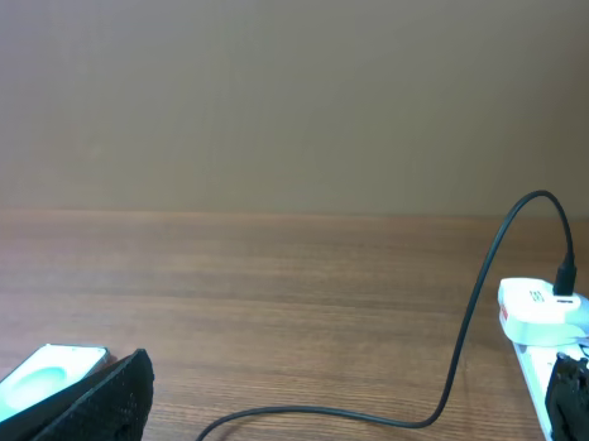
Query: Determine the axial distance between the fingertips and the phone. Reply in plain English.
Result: For the fingertips to be even with the phone, the arm must advance 7.5 inches.
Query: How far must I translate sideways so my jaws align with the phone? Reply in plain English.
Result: The left-right offset of the phone with respect to the end effector is 9.8 inches to the left.
